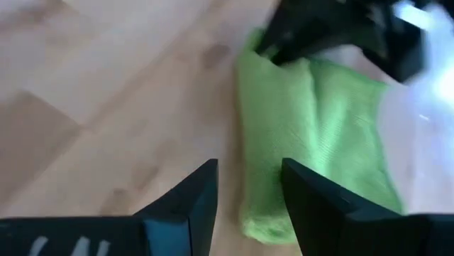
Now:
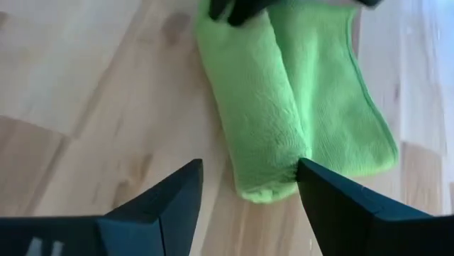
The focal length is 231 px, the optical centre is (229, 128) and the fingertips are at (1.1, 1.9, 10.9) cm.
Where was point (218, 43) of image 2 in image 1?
[258, 74]
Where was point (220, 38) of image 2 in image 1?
[262, 71]
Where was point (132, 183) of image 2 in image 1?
[130, 194]
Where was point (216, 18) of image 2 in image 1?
[261, 53]
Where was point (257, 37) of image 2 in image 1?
[296, 80]
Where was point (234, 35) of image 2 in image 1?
[275, 71]
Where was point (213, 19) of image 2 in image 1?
[257, 53]
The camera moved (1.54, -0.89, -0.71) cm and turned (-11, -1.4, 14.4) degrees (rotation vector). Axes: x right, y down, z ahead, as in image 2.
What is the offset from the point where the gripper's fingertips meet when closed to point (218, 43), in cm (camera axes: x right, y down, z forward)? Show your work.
Same point in image 1: (258, 74)
Lens distortion: small
Without the rotation = (258, 74) rotated by (11, 1.4, -14.4) degrees = (245, 18)
Disparity in x = 245 − 218 = 27 px
Pixels from centre = 245 − 229 = 16 px
Depth = (focal length × move right − pixels from centre × move ahead) / disparity = (231 × 1.54 − 16 × (-0.71)) / 27 = (355.74 − (-11.36)) / 27 = 367.1 / 27 = 13.6 cm
Right of the camera = (x − centre x) × depth / focal length = (218 − 229) × 13.6 / 231 = -0.6 cm
Down from the camera = (y − centre y) × depth / focal length = (43 − 128) × 13.6 / 231 = -5.0 cm
Offset = (right, down, depth) − fingertips = (-0.6, -5.0, 13.6) − (1.1, 1.9, 10.9) = (-1.7, -6.9, 2.7) cm
If I closed now, would that point be between the fingertips? no
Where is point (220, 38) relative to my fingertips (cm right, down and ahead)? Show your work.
Same point in image 1: (262, 71)
Lens distortion: small
Without the rotation = (262, 71) rotated by (11, 1.4, -14.4) degrees = (248, 13)
Disparity in x = 248 − 220 = 28 px
Pixels from centre = 248 − 229 = 19 px
Depth = (focal length × move right − pixels from centre × move ahead) / disparity = (231 × 1.54 − 19 × (-0.71)) / 28 = (355.74 − (-13.49)) / 28 = 369.23 / 28 = 13.2 cm
Right of the camera = (x − centre x) × depth / focal length = (220 − 229) × 13.2 / 231 = -0.5 cm
Down from the camera = (y − centre y) × depth / focal length = (38 − 128) × 13.2 / 231 = -5.1 cm
Offset = (right, down, depth) − fingertips = (-0.5, -5.1, 13.2) − (1.1, 1.9, 10.9) = (-1.6, -7.0, 2.3) cm
If I closed now, would that point be between the fingertips? no
